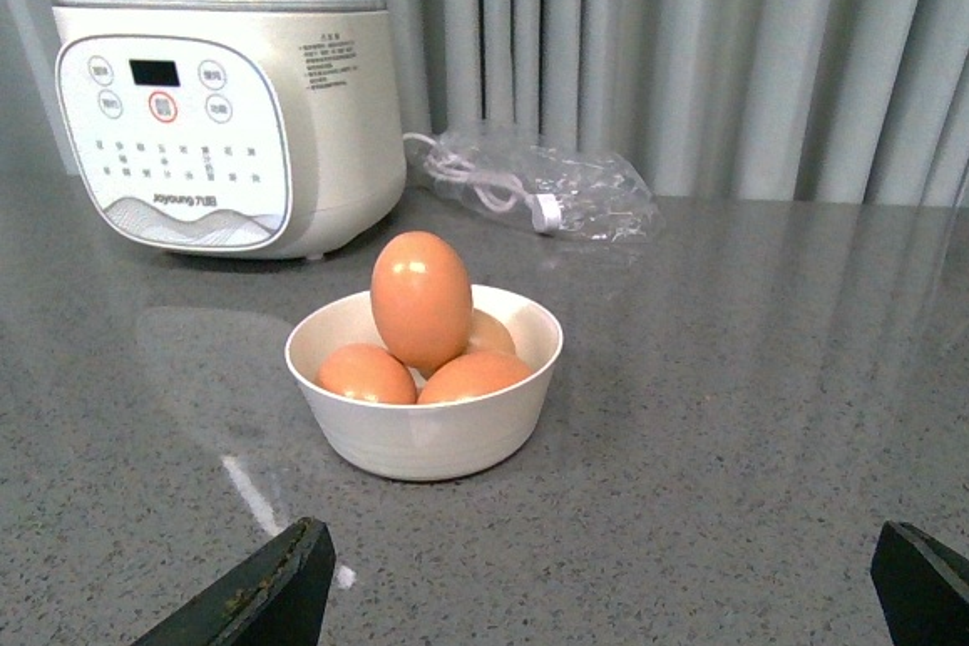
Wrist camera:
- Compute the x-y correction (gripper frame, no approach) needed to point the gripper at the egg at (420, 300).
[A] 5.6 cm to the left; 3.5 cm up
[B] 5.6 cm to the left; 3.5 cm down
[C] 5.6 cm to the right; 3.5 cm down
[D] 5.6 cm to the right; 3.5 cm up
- [B] 5.6 cm to the left; 3.5 cm down
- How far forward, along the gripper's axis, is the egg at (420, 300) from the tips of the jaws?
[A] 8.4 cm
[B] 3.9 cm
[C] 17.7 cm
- [C] 17.7 cm
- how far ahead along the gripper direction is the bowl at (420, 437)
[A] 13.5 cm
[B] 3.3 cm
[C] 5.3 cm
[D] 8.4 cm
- [A] 13.5 cm
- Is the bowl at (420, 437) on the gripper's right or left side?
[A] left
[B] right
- [A] left
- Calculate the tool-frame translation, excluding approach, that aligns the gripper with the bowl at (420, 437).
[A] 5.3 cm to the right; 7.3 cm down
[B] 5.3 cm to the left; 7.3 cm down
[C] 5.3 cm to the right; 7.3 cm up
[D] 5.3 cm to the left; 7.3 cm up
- [B] 5.3 cm to the left; 7.3 cm down
